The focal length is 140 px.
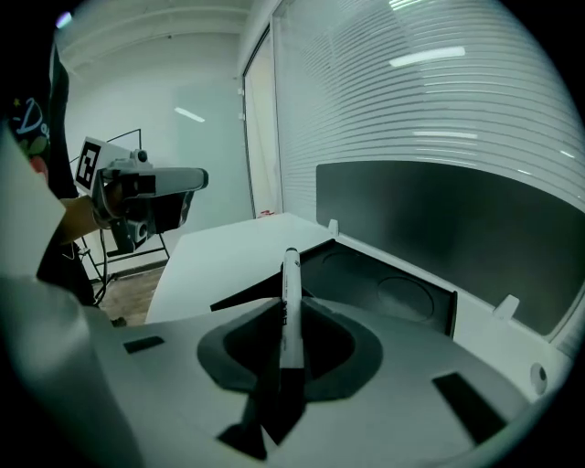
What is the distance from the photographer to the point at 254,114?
1346mm

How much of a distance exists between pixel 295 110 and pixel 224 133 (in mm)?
1232

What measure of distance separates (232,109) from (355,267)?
1.976 meters

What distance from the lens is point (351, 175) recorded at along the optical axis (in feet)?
1.229

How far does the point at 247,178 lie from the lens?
158.1 centimetres

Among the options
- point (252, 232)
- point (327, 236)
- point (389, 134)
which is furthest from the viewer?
point (252, 232)

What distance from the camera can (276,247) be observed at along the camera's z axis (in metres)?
0.438

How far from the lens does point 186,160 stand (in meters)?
1.261

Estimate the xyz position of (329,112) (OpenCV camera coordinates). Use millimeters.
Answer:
(140, -440, 405)

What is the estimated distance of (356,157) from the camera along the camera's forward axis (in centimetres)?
38.2

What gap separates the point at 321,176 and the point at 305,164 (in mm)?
163

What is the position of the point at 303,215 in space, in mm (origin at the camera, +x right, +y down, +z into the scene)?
(64, -88, 706)

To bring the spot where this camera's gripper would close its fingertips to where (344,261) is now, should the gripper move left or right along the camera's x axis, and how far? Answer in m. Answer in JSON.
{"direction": "right", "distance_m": 0.100}

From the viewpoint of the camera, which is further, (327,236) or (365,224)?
(327,236)

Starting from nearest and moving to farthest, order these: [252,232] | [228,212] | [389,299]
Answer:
[389,299]
[252,232]
[228,212]

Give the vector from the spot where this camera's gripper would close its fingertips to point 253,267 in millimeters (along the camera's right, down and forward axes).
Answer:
(-90, 37, 235)

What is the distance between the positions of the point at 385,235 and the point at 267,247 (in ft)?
1.145

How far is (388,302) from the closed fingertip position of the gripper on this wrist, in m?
0.142

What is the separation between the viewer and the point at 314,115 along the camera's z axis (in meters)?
0.464

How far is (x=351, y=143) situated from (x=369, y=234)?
0.963 feet

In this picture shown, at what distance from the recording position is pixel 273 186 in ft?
6.614

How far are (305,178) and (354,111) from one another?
345 mm

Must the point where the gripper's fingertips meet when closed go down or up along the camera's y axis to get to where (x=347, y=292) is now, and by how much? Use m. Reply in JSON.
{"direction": "down", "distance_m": 0.029}

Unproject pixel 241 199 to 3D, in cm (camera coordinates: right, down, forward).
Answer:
(-62.4, -40.8, 164.9)

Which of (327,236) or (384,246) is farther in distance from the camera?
(327,236)

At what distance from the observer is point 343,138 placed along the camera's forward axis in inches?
15.72
